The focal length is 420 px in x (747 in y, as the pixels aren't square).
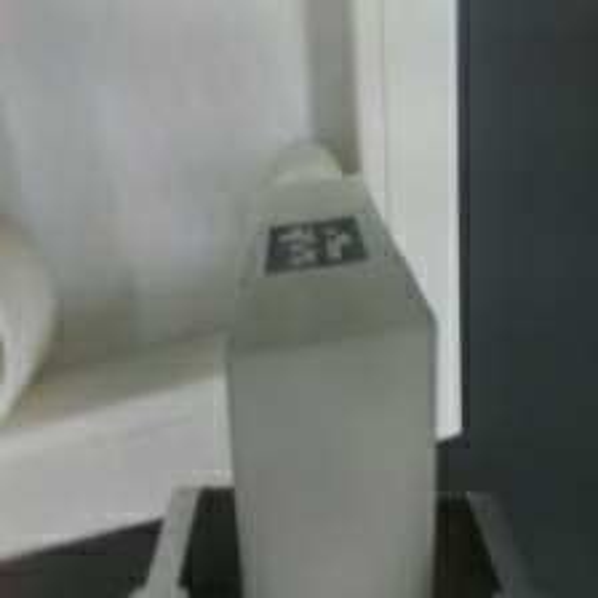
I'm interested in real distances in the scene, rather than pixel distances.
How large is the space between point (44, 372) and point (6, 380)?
0.024 meters

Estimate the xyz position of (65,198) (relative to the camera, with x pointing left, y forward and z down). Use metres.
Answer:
(0.086, 0.154, -0.020)

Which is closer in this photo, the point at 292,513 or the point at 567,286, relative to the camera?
the point at 292,513

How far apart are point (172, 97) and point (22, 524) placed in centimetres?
10.0

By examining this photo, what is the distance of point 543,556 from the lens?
0.187 metres

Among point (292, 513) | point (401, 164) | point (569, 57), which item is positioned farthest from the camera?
point (569, 57)

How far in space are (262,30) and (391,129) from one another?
0.049 m

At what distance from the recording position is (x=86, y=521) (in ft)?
0.487

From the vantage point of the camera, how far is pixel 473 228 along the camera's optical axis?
0.159 meters

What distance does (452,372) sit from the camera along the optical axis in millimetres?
140

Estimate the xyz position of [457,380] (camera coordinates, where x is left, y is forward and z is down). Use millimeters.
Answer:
(-51, 141, 16)

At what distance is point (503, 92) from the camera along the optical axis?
0.149m

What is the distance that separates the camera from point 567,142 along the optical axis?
0.502ft

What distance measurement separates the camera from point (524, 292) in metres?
0.164

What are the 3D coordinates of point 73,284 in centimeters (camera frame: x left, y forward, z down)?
(8.6, 15.9, -0.2)

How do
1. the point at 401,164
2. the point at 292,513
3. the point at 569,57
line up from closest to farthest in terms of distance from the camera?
the point at 292,513, the point at 401,164, the point at 569,57

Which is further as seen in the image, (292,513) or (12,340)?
(12,340)

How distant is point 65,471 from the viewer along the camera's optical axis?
0.475 ft

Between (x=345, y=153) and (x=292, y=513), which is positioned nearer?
(x=292, y=513)

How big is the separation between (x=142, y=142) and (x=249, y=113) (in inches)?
1.52

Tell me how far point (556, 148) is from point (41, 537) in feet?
0.658

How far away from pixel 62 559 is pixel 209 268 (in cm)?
10.5

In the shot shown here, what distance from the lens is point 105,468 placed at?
0.145 meters
